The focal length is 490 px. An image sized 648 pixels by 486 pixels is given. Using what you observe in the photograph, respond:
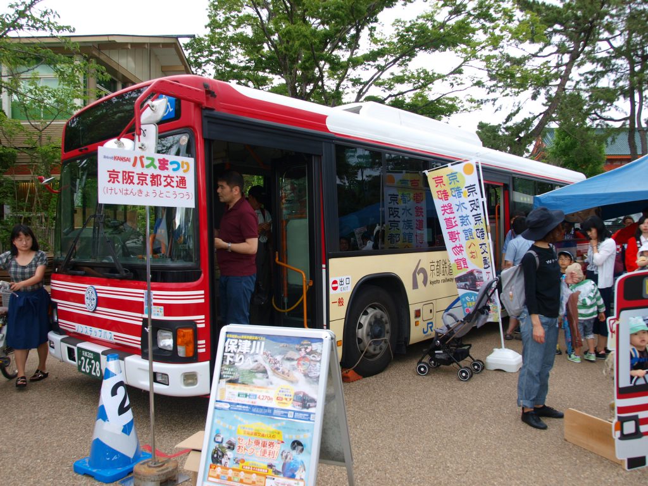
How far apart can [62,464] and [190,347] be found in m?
1.19

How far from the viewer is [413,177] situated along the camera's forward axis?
19.9 feet

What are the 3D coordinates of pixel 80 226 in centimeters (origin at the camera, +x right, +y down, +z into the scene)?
(-236, -16, 473)

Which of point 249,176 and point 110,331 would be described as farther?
point 249,176

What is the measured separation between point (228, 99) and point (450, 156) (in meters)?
3.64

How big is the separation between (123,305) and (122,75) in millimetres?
16103

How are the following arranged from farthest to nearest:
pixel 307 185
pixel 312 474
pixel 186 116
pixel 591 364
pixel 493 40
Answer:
pixel 493 40 > pixel 591 364 > pixel 307 185 > pixel 186 116 > pixel 312 474

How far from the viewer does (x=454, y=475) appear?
130 inches

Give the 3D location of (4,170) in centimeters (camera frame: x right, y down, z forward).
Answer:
(-902, -204, 1375)

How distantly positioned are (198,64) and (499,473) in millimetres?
15062

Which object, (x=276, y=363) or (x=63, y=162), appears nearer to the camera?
(x=276, y=363)

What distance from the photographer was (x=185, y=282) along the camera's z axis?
3783mm

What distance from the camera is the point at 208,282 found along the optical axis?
152 inches

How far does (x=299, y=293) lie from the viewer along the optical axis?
5.29m

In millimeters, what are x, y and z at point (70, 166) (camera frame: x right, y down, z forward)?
(-2577, -782, 4957)

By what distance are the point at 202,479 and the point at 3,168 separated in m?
14.3

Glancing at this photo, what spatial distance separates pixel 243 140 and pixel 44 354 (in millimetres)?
3441

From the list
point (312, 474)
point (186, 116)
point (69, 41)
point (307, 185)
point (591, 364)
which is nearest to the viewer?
point (312, 474)

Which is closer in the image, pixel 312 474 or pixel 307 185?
pixel 312 474

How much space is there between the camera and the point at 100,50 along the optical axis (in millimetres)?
16562

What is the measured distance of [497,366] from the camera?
18.7 feet

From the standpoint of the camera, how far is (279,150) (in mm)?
5109

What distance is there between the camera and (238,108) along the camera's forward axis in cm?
416
